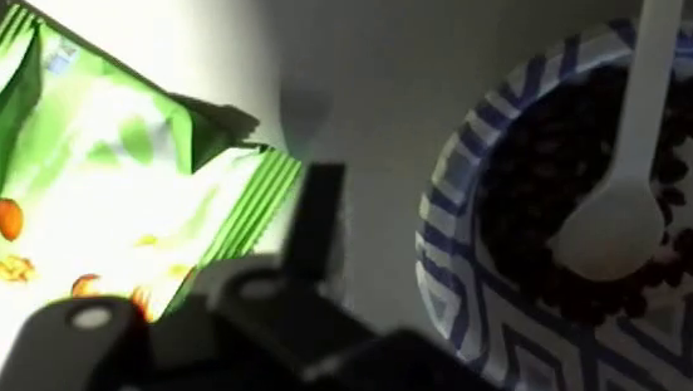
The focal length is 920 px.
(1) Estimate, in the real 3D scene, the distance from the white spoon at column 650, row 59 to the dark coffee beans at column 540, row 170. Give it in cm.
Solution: ~5.3 cm
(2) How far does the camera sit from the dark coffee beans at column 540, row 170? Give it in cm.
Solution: 29.4 cm from the camera.
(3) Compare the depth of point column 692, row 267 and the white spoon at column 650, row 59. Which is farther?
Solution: Farther: point column 692, row 267
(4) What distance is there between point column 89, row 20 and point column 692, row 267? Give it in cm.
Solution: Roughly 21.7 cm.
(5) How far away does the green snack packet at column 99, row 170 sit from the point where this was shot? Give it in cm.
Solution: Its depth is about 30.1 cm.
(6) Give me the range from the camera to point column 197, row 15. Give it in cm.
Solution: It's roughly 28.2 cm from the lens.
